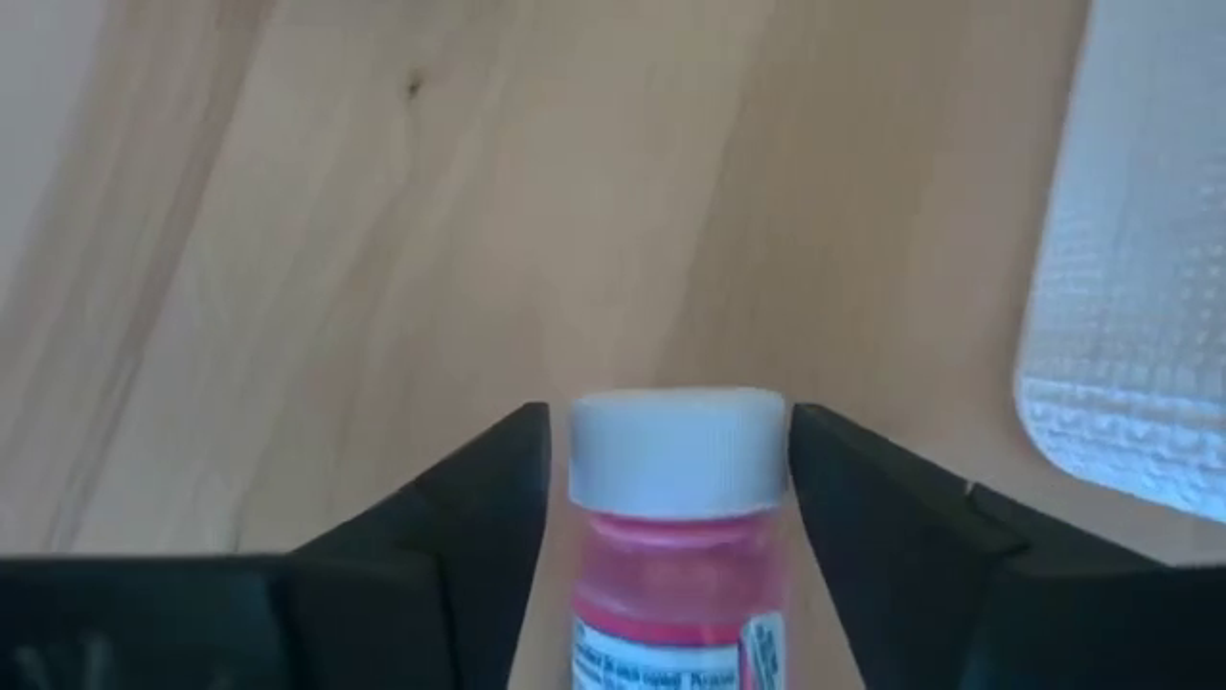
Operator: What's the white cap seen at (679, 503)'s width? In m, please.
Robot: approximately 0.020 metres
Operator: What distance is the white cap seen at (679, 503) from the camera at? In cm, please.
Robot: approximately 9.5 centimetres
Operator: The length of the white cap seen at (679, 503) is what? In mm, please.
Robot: approximately 35 millimetres
